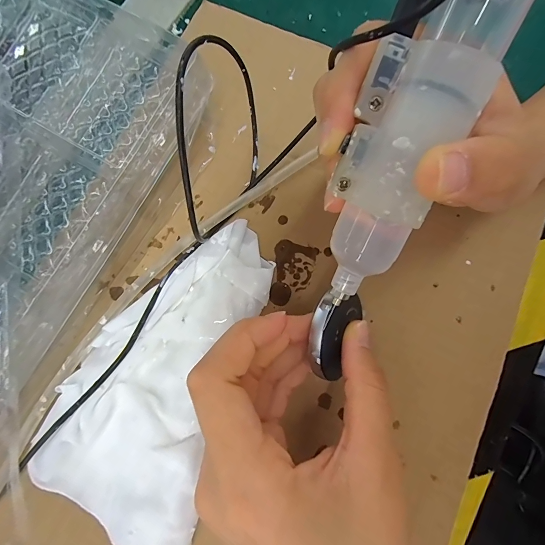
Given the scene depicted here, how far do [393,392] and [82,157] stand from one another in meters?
0.21

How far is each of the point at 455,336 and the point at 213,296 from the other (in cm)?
13.8

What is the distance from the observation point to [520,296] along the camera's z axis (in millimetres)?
200

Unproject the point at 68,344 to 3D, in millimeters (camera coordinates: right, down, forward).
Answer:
(-115, 39, 188)

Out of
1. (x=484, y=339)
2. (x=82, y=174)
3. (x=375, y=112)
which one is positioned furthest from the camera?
(x=484, y=339)

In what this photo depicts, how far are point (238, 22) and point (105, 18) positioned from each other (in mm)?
89

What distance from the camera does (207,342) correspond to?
0.17m

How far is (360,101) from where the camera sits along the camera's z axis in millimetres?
109

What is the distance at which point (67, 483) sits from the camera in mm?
173

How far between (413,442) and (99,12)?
0.967ft

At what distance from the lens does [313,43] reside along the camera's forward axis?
217 millimetres

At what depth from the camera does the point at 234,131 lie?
0.21m

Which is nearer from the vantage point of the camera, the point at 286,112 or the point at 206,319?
the point at 206,319

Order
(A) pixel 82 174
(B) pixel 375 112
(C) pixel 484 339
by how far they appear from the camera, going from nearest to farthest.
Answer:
(B) pixel 375 112 → (A) pixel 82 174 → (C) pixel 484 339

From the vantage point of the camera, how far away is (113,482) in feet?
0.57

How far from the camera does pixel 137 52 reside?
0.572 feet

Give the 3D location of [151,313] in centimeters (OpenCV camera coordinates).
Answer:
(-6.3, 2.0, 17.2)

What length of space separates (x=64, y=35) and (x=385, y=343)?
0.25m

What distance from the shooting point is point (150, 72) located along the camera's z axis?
17.4cm

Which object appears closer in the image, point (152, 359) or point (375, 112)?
point (375, 112)

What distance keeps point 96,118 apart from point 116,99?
0.02 meters

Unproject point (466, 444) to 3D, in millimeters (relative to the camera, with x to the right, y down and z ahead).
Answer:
(102, 90, 190)

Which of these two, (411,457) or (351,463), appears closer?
(351,463)
